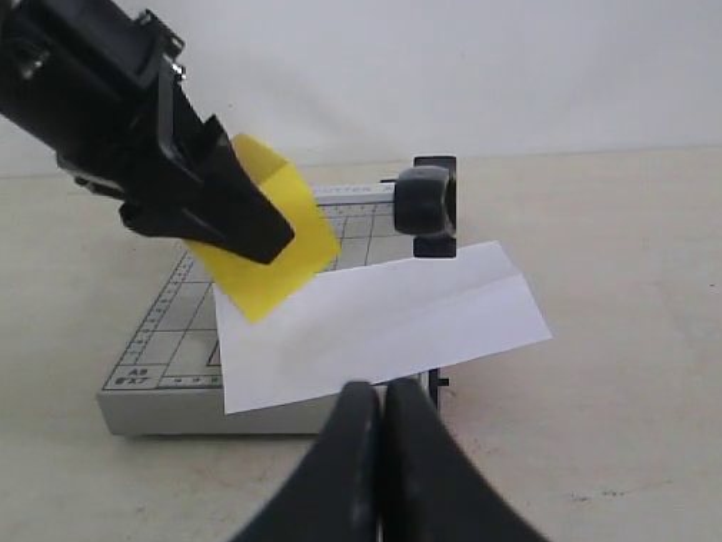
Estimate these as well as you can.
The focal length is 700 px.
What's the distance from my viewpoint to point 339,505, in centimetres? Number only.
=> 8.0
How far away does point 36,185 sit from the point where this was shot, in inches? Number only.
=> 29.0
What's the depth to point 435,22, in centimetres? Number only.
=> 60.2
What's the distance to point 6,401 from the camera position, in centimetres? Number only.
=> 45.2
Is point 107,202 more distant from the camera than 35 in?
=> no
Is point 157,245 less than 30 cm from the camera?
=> no
